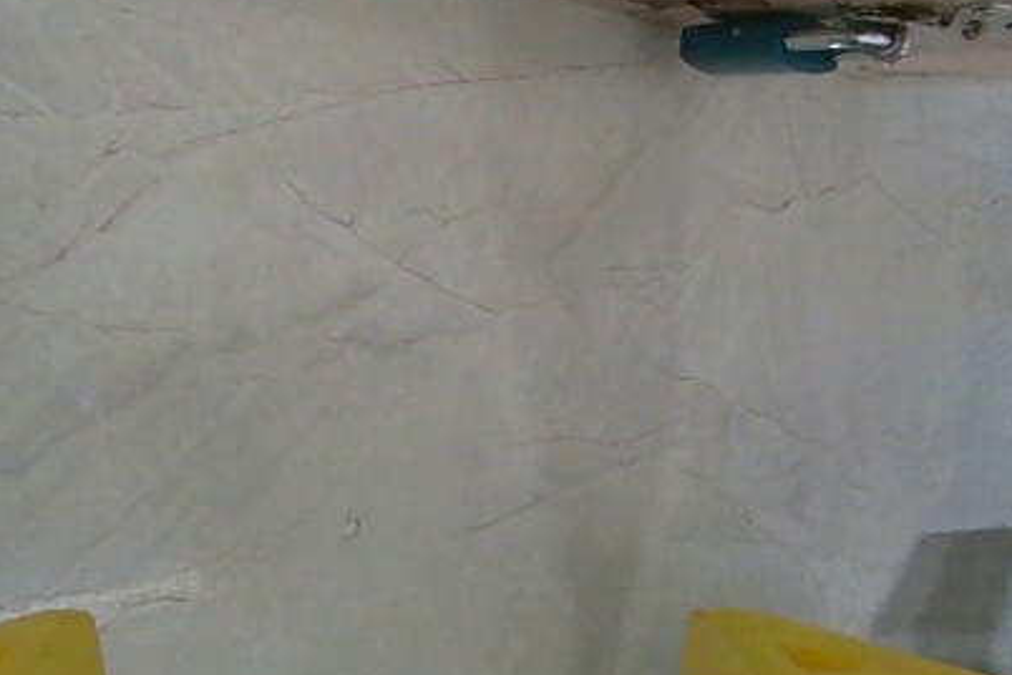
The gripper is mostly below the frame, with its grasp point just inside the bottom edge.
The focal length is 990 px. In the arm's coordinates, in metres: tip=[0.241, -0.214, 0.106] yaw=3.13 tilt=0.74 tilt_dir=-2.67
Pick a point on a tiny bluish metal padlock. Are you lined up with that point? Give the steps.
Tiny bluish metal padlock: at (786, 44)
Spot straight below the gripper: (49, 448)
Gap right in the image ≈ 0.140 m
Gap up in the image ≈ 0.069 m
Image right, in the arm's axes = (cos(yaw), sin(yaw)) = (cos(3.13), sin(3.13)) = (-1.000, 0.012)
Image up, in the arm's axes = (-sin(yaw), cos(yaw)) = (-0.012, -1.000)
Move = gap right × image right + gap up × image up = 0.140 × (-1.000, 0.012) + 0.069 × (-0.012, -1.000) = (-0.141, -0.067) m
New position = tip + move = (0.241, -0.214) + (-0.141, -0.067) = (0.100, -0.281) m
Distance to move = √((-0.141)² + (-0.067)²) = 0.156 m
Lined up (within 0.02 m)? 0.156 ≥ 0.02, so no
